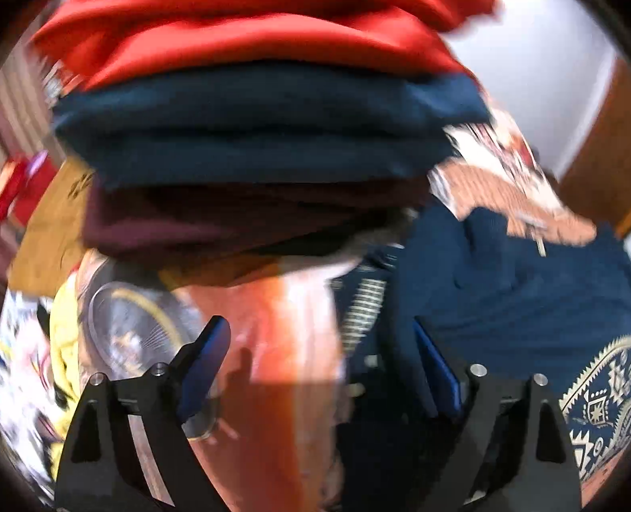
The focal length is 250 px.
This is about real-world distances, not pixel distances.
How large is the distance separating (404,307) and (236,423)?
133 mm

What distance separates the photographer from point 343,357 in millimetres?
148

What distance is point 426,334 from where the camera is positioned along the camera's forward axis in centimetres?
9.3

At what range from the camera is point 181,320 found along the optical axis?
156 millimetres

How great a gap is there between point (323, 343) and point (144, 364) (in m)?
0.132

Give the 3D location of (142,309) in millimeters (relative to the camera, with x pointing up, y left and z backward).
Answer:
(-41, 132, -149)

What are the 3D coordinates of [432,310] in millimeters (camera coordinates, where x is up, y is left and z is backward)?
(-35, -74, -140)

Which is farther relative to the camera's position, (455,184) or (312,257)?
(455,184)

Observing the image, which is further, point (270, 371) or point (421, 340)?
point (270, 371)

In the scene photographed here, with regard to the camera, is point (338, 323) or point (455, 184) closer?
point (338, 323)

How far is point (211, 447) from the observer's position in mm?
115

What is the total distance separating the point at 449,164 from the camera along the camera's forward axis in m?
0.242

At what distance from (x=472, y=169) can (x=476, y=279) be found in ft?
0.547

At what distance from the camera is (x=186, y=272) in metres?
0.172

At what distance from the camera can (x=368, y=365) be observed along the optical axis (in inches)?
5.38

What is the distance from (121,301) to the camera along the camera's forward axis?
0.146 m

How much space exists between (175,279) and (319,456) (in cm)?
16.4

